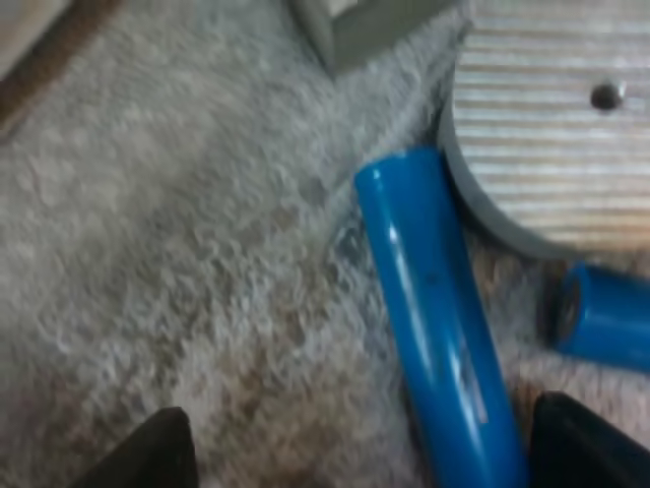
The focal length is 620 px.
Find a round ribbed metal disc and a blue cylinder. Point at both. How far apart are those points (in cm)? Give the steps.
Round ribbed metal disc: at (546, 117), depth ≈ 10.2 cm
Blue cylinder: at (459, 397), depth ≈ 11.1 cm
Offset across the image ≈ 4.9 cm
Depth offset = 11.1 − 10.2 = 0.9 cm
Distance = √(offset across the image² + depth offset²) = √(4.9² + 0.9²) = 5.0 cm
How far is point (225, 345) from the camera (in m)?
0.13
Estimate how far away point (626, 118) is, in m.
0.10
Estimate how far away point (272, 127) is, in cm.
13.3
